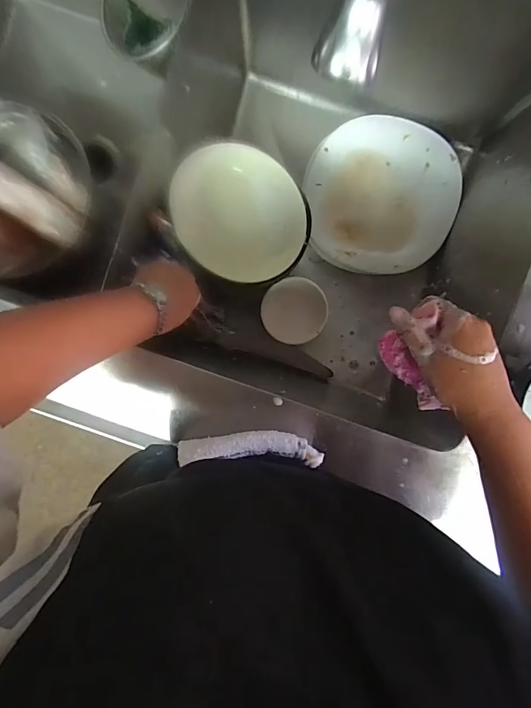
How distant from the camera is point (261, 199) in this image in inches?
23.51

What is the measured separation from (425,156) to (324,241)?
228 millimetres

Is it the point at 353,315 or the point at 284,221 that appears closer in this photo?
the point at 284,221

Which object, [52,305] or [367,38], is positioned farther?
[52,305]

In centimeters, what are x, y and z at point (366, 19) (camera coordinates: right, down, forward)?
(6.0, -19.8, 23.1)

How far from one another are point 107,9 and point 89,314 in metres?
0.45

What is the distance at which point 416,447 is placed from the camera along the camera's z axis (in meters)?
0.45

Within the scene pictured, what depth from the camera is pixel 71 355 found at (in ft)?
1.11

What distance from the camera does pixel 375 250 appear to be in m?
0.70

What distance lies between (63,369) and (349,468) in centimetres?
32.1

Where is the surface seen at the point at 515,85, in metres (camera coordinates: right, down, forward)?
(0.367, -0.394, 0.573)

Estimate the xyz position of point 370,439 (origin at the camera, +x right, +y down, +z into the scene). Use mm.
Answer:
(123, 100, 455)

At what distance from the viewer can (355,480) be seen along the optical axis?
1.487 feet

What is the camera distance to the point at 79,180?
0.64 meters

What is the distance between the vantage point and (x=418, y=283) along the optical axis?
0.71m

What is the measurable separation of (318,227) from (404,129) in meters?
0.23

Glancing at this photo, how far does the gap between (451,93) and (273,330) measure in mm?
483

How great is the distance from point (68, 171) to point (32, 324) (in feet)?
1.43

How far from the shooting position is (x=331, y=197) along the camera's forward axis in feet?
2.31

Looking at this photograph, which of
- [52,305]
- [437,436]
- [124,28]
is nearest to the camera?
[52,305]

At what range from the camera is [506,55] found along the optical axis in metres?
0.57

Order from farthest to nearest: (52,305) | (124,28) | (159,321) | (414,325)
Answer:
1. (124,28)
2. (159,321)
3. (414,325)
4. (52,305)

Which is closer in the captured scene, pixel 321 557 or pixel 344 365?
pixel 321 557
